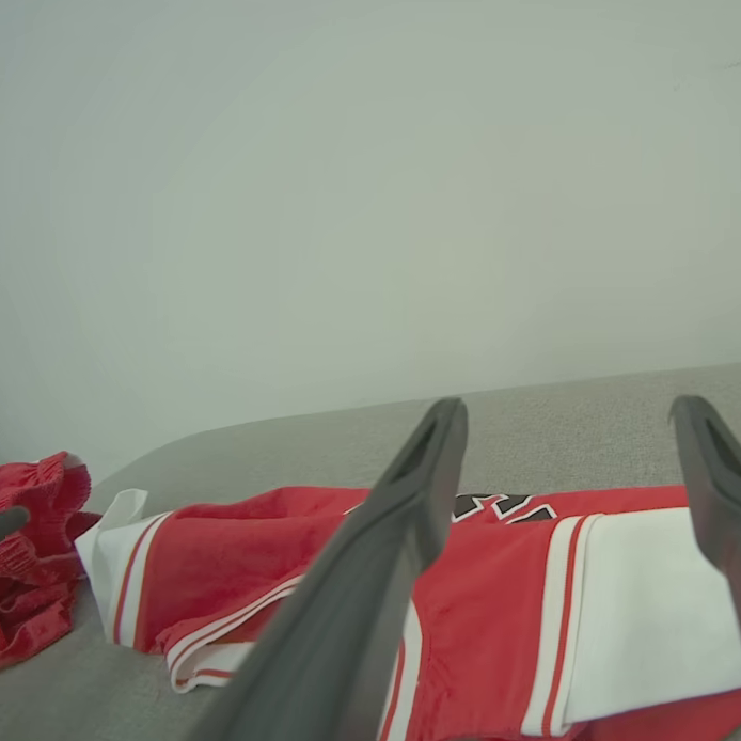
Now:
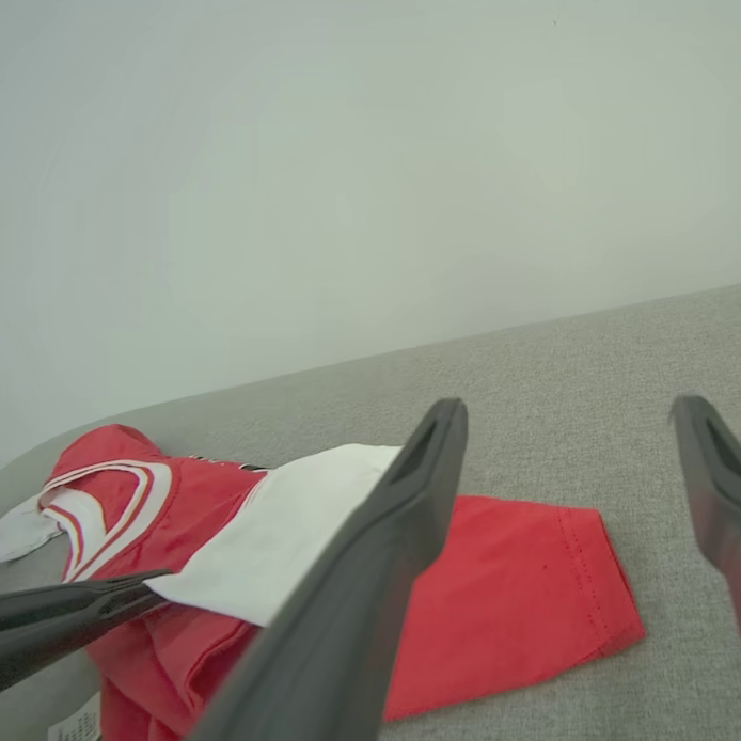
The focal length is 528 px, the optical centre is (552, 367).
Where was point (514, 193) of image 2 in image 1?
[621, 246]
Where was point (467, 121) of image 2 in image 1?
[583, 177]
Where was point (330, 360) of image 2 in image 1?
[426, 391]
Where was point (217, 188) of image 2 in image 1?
[344, 226]
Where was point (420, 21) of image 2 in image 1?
[549, 85]
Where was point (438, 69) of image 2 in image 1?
[561, 129]
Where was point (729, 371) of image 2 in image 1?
out of view
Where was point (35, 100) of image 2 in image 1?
[193, 139]
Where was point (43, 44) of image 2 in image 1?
[206, 90]
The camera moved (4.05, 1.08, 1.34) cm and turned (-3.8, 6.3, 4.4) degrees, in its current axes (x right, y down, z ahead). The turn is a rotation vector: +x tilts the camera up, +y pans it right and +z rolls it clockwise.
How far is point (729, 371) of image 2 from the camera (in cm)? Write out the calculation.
Same point in image 1: out of view, so can't triangulate
Depth by eye: about 31.9 cm
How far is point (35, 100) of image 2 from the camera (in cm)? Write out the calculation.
Same point in image 1: (193, 139)
Lens distortion: too large to triangulate
Depth by eye: about 53.6 cm
